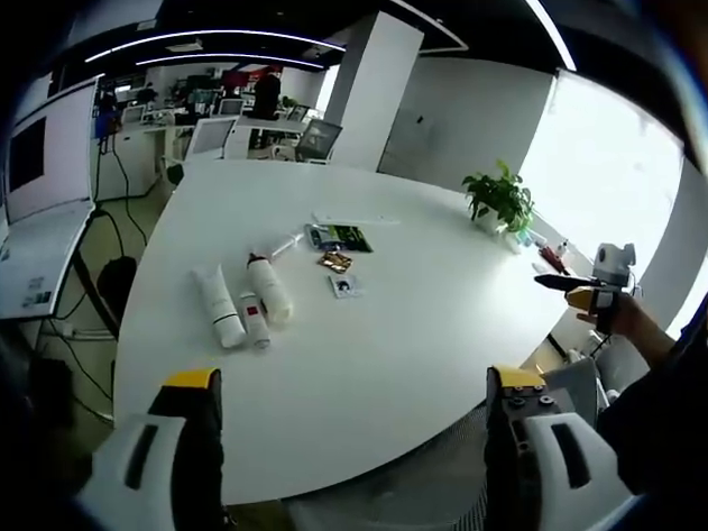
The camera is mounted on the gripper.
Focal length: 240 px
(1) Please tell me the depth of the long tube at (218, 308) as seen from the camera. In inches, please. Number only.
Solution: 12.1
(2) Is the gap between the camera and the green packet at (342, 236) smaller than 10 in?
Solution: no
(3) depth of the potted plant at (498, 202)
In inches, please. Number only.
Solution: 36.3
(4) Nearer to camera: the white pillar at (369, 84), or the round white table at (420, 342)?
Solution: round white table
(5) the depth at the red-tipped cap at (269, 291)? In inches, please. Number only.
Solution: 14.0
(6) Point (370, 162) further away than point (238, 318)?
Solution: yes
